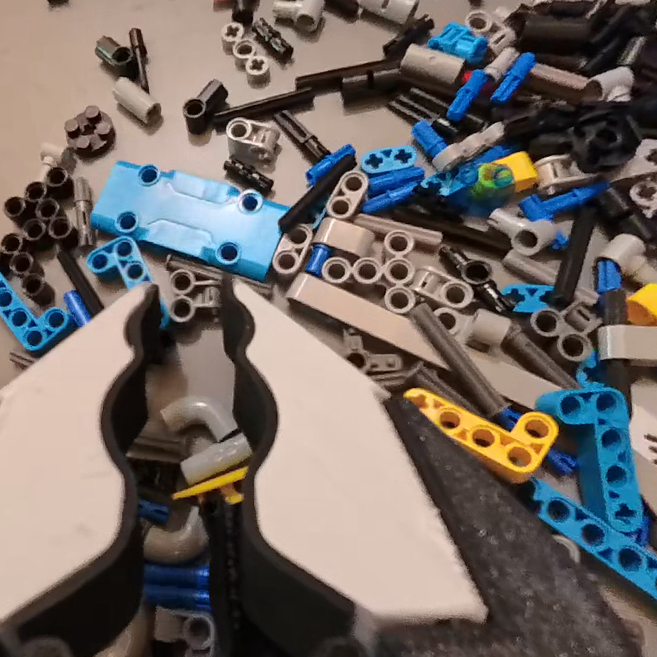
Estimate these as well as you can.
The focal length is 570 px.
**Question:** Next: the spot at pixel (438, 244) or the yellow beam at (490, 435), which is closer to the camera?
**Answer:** The yellow beam at (490, 435).

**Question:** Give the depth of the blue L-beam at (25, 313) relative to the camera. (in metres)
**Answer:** 0.152 metres.

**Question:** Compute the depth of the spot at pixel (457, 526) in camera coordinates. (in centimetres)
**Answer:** 7.8 centimetres.

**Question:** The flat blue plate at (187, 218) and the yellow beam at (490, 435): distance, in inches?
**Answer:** 3.8 inches.

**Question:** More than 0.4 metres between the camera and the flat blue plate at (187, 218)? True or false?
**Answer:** False.

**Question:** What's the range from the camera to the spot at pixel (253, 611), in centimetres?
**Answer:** 7.6 centimetres.

